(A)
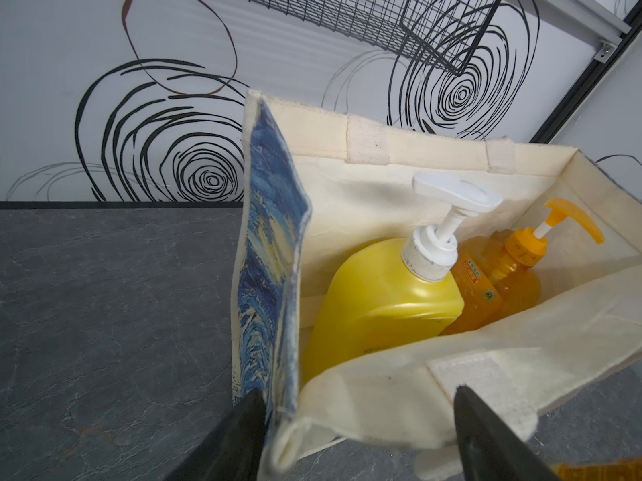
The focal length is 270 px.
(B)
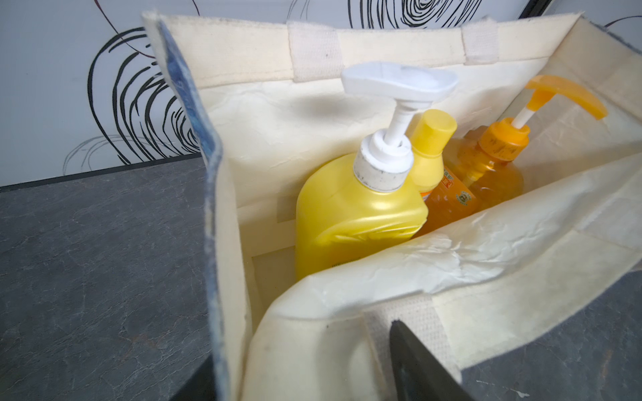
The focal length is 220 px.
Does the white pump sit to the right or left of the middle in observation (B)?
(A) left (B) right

(B) right

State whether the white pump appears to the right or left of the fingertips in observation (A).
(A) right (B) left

(A) right

